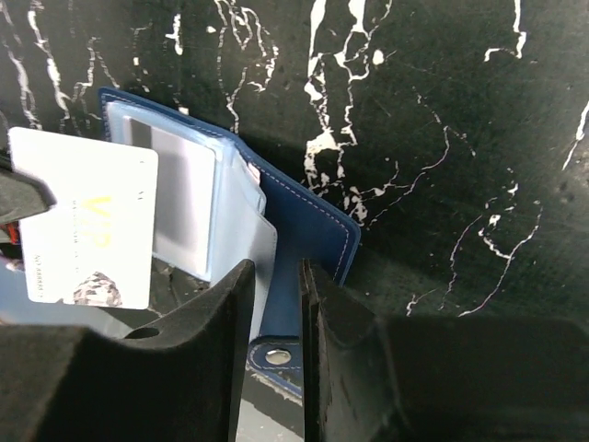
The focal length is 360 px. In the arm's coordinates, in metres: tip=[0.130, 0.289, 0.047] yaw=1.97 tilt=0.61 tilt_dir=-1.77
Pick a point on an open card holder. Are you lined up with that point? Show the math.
Open card holder: at (313, 231)
Spot straight below the gripper: (298, 241)
Offset right in the picture: about 0.006 m
Offset up in the picture: about 0.006 m
Picture right, in the arm's axes = (cos(yaw), sin(yaw)) = (cos(1.97), sin(1.97)) = (-0.389, 0.921)
Picture up, in the arm's axes = (-sin(yaw), cos(yaw)) = (-0.921, -0.389)
Move = offset right * picture right + offset up * picture up = 0.006 * (-0.389, 0.921) + 0.006 * (-0.921, -0.389) = (-0.008, 0.003) m
New position = tip + move = (0.130, 0.289) + (-0.008, 0.003) = (0.122, 0.292) m
Length of the move = sqrt((-0.008)^2 + 0.003^2) = 0.009 m
Lined up (within 0.02 m)? 0.009 < 0.02, so yes
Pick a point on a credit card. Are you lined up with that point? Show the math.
Credit card: at (87, 222)
Spot straight below the gripper: (298, 241)
Offset right in the picture: about -0.080 m
Offset up in the picture: about 0.010 m
Picture right, in the arm's axes = (cos(yaw), sin(yaw)) = (cos(1.97), sin(1.97)) = (-0.389, 0.921)
Picture up, in the arm's axes = (-sin(yaw), cos(yaw)) = (-0.921, -0.389)
Move = offset right * picture right + offset up * picture up = -0.080 * (-0.389, 0.921) + 0.010 * (-0.921, -0.389) = (0.022, -0.078) m
New position = tip + move = (0.130, 0.289) + (0.022, -0.078) = (0.152, 0.211) m
Length of the move = sqrt(0.022^2 + (-0.078)^2) = 0.081 m
Lined up (within 0.02 m)? 0.081 >= 0.02, so no
